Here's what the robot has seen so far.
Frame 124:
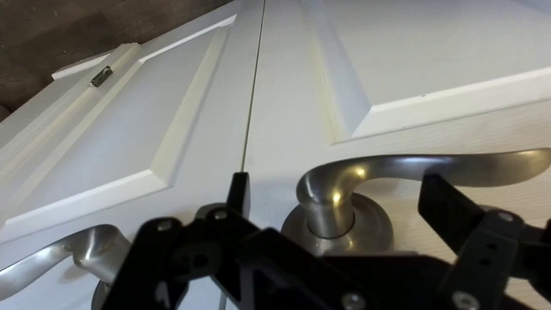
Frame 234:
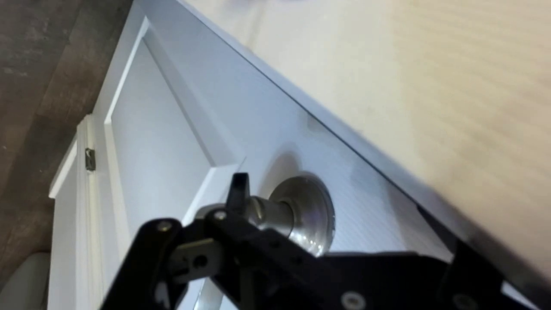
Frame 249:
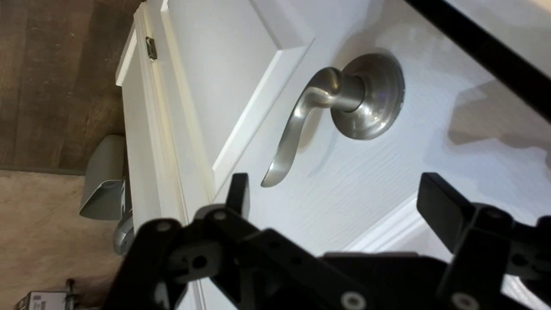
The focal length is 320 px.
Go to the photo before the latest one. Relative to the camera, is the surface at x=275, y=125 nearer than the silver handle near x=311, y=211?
No
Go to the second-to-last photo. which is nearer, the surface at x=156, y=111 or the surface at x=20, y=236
That would be the surface at x=156, y=111.
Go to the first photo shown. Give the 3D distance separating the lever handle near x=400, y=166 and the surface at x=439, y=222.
Around 3.2 centimeters.
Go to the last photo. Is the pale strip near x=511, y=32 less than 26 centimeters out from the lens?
Yes
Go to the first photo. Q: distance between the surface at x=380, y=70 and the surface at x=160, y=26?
About 89.9 centimeters, straight-line.
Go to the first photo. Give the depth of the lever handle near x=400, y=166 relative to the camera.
Its depth is about 15.7 centimeters.
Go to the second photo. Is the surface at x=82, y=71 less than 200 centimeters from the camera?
Yes
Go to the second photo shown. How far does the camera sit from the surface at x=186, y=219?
The camera is 36.4 centimeters from the surface at x=186, y=219.
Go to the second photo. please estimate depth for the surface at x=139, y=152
55.4 centimeters.
